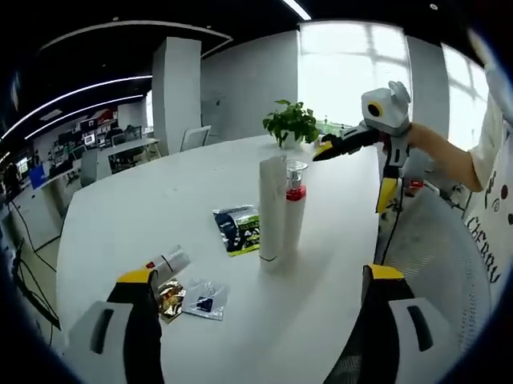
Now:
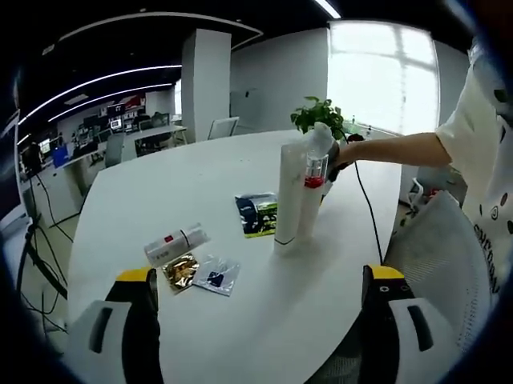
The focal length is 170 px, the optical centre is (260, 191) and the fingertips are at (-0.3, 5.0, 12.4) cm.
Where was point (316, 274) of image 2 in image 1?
[307, 288]
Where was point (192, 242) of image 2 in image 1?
[175, 267]
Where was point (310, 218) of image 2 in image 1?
[295, 231]
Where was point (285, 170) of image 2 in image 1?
[266, 185]
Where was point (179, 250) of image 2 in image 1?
[163, 277]
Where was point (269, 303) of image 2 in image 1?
[264, 323]
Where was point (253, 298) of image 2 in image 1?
[246, 319]
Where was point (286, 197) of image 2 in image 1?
[268, 212]
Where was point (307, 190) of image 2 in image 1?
[289, 204]
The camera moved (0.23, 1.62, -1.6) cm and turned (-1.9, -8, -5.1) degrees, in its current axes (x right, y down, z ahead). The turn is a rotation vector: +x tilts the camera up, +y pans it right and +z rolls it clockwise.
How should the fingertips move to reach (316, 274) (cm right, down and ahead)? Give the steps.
Match in image 1: (307, 288)
Lens distortion: too large to triangulate
Depth ~ 23.8 cm
Right of the camera ~ 9.0 cm
Down from the camera ~ 13.4 cm
Offset = (right, down, depth) - fingertips = (9.0, 13.4, 23.8) - (-0.3, 5.0, 12.4) = (9.3, 8.4, 11.4) cm
If I closed now, would that point be between the fingertips? no
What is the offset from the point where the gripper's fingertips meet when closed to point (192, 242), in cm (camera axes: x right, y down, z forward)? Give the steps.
Match in image 1: (175, 267)
Lens distortion: too large to triangulate
Depth ~ 28.3 cm
Right of the camera ~ -12.4 cm
Down from the camera ~ 9.5 cm
Offset = (right, down, depth) - fingertips = (-12.4, 9.5, 28.3) - (-0.3, 5.0, 12.4) = (-12.1, 4.5, 15.9) cm
If I closed now, would that point be between the fingertips? no
